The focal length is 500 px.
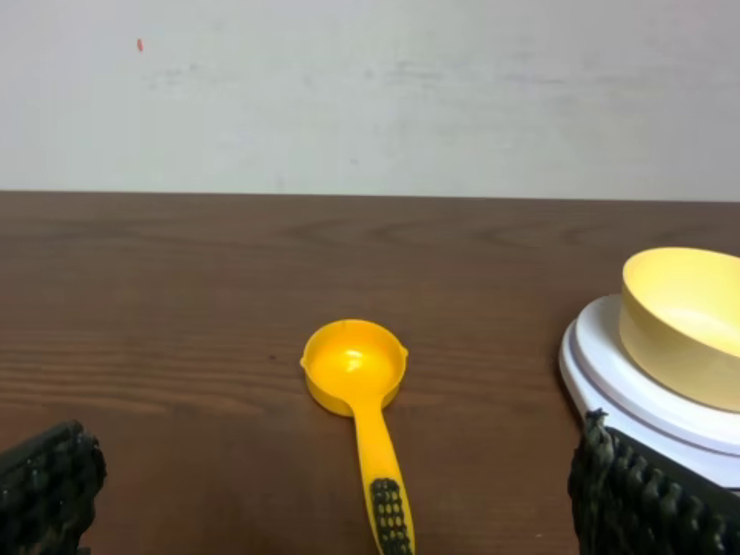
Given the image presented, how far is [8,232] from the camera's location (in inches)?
19.14

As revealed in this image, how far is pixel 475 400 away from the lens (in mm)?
336

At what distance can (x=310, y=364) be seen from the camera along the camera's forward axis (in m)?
0.333

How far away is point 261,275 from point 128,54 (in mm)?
290

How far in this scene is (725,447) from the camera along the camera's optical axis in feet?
0.898

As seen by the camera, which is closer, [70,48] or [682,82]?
[70,48]

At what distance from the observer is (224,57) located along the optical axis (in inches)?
20.51

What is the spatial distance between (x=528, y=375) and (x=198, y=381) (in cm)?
22.9

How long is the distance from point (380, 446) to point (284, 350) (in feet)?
0.376

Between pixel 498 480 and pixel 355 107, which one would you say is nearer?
pixel 498 480

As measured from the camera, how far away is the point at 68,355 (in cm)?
34.3

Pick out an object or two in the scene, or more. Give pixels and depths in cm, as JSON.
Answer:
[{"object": "yellow long-handled scoop", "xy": [361, 392], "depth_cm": 32.8}, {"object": "white scale", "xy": [611, 384], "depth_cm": 30.0}, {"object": "pale wall", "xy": [338, 77], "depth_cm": 54.0}, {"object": "pale yellow bowl", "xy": [723, 327], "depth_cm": 34.0}]

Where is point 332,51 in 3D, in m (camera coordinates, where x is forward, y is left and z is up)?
(0.525, 0.040, 0.238)

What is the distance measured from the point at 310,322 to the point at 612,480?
1.037 feet

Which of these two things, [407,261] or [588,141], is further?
[588,141]

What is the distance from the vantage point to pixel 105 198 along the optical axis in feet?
1.845

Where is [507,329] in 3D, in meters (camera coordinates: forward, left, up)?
(0.402, -0.108, -0.041)

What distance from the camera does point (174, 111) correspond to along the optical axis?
547 mm
